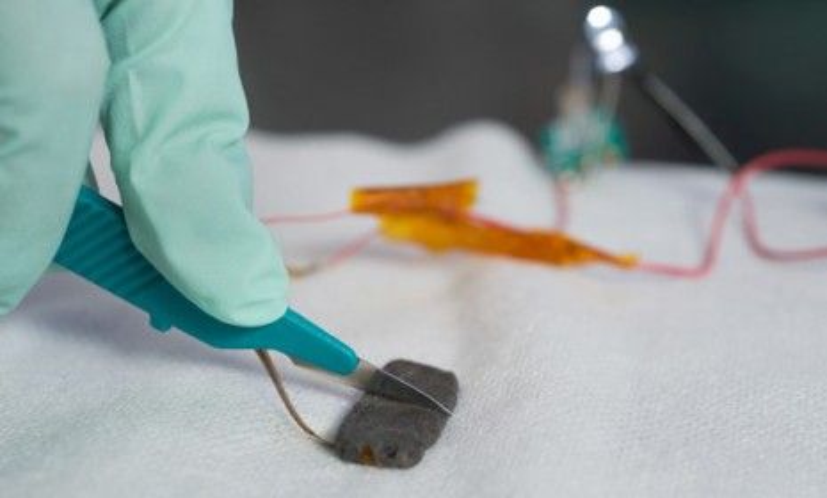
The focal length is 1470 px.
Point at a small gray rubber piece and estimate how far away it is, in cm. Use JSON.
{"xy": [397, 418], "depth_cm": 26.8}
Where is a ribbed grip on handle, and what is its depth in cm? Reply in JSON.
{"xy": [166, 305], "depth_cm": 27.1}
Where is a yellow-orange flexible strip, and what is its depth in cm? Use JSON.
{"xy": [468, 230], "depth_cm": 33.6}
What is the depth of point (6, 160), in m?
0.26
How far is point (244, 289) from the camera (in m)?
0.26
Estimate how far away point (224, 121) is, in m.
0.27
